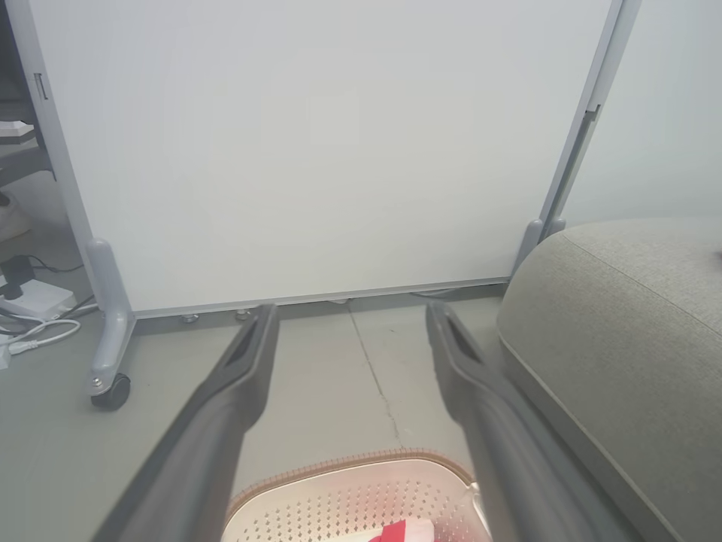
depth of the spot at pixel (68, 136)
52.4 centimeters
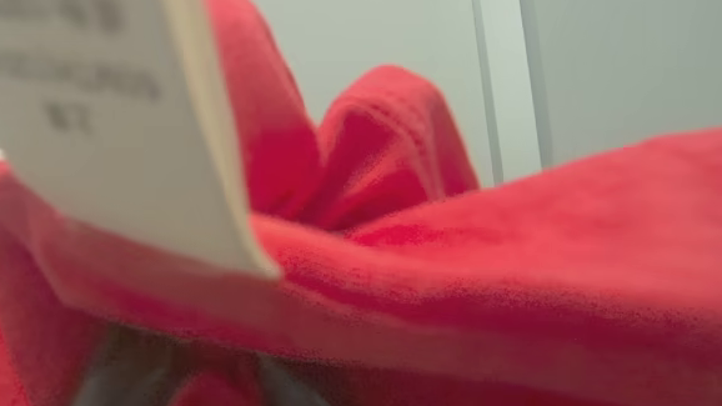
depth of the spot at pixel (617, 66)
125.9 centimeters
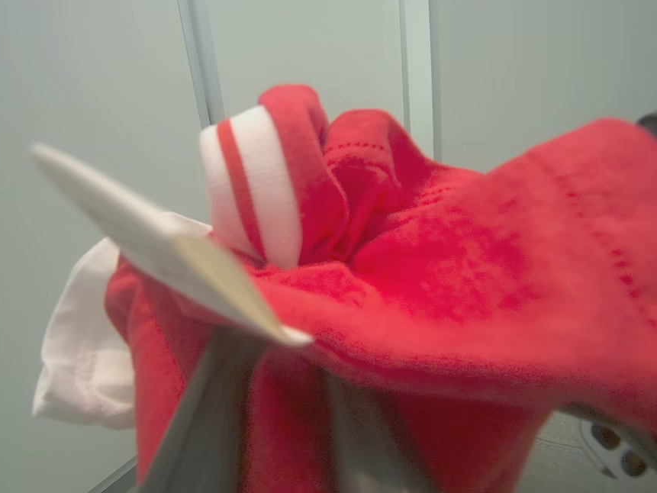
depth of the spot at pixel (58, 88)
52.3 centimeters
